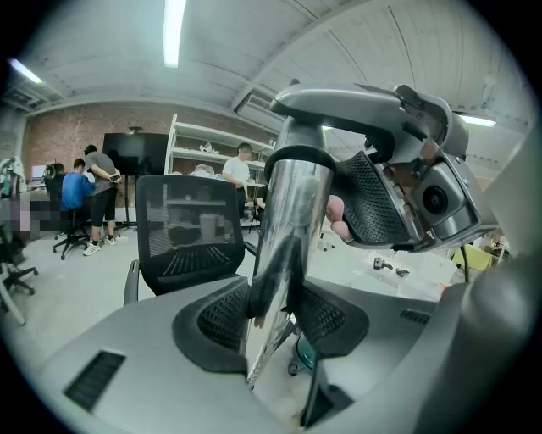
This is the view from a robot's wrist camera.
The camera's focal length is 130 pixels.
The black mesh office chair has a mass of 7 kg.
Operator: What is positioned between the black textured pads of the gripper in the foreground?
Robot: A shiny silver tube.
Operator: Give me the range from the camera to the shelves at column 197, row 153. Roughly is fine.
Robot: Around 1.9m.
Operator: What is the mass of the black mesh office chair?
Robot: 7 kg.
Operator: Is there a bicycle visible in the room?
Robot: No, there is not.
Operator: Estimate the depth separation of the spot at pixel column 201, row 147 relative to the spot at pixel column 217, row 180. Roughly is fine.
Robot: Around 1.5m.
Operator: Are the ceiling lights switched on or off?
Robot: Switched on.
